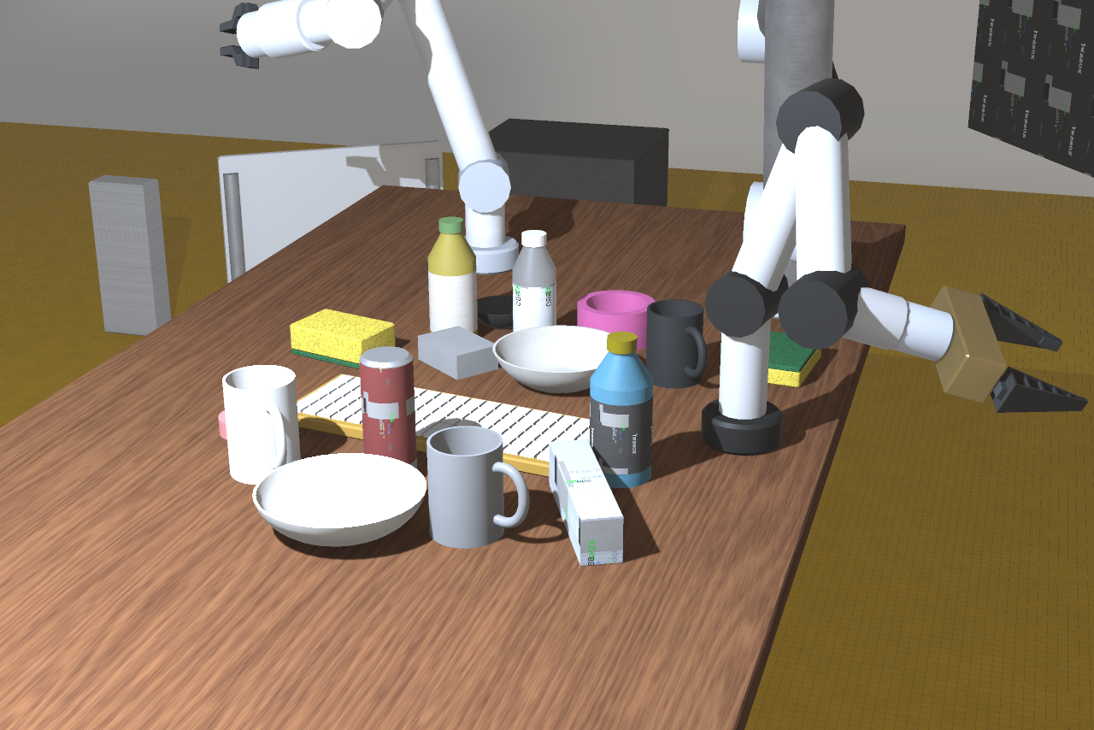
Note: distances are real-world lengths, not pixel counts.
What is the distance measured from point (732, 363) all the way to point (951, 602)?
5.298 ft

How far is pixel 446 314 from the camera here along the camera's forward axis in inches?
76.80

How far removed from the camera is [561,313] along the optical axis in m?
2.08

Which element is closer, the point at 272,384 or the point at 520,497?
the point at 520,497

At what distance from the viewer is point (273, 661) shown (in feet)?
4.22

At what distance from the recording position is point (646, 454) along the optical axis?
1586mm

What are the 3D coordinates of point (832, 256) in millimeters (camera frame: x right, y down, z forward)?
(260, -98, 1442)

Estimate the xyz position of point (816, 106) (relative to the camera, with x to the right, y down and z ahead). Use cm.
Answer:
(25.5, -24.5, 149.9)

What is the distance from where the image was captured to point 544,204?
2.59m

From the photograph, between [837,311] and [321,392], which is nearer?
[837,311]

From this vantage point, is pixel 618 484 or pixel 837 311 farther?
pixel 618 484

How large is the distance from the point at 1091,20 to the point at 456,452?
5.21m

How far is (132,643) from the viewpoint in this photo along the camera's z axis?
51.68 inches

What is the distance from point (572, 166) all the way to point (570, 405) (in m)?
2.87

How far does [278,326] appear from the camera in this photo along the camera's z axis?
6.686 ft

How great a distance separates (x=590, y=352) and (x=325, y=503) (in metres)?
0.47

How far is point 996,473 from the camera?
11.880 ft
